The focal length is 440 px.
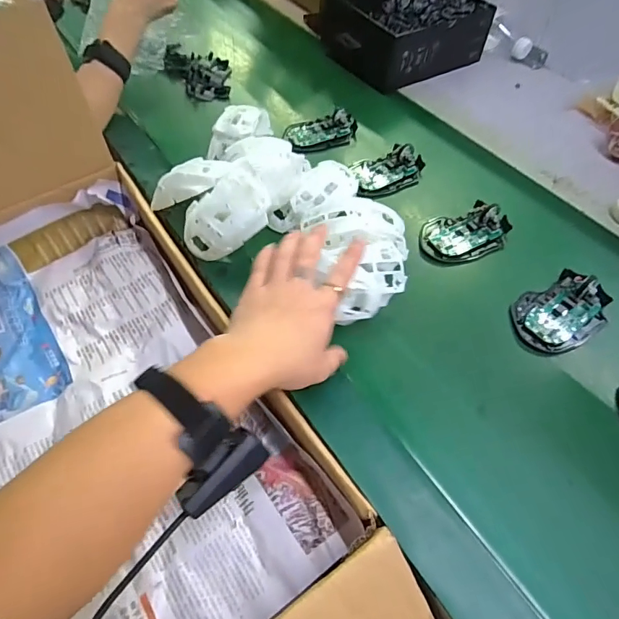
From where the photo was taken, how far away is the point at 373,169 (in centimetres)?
60.7

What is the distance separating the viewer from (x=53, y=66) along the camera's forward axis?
0.45 m

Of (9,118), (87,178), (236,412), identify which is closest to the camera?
(236,412)

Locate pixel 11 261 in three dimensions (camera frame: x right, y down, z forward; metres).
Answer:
(-0.361, -0.058, 0.542)

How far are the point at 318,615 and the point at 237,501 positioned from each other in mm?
115

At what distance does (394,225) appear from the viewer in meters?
0.49

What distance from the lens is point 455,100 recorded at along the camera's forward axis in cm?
72.8

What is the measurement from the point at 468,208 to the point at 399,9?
50.0 centimetres

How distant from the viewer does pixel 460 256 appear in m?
0.52

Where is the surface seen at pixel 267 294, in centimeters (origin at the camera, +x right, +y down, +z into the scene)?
(-3.6, -1.3, 37.6)

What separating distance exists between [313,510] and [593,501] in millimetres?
233

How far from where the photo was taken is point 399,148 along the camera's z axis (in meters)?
0.61

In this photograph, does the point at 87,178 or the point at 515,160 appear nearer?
the point at 87,178

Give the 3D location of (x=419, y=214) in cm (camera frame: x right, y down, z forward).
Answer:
(14.0, -12.1, 56.6)

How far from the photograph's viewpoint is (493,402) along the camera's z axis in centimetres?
41.6

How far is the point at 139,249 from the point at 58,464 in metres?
0.35

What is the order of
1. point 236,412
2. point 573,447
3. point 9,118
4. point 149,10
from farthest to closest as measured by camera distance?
point 149,10 → point 9,118 → point 573,447 → point 236,412

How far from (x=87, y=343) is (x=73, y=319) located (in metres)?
0.04

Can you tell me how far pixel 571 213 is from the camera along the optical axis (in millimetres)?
567

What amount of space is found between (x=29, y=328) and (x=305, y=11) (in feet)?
2.69

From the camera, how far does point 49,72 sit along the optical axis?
45.2 centimetres

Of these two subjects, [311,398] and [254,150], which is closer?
[311,398]

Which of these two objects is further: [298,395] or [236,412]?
[298,395]
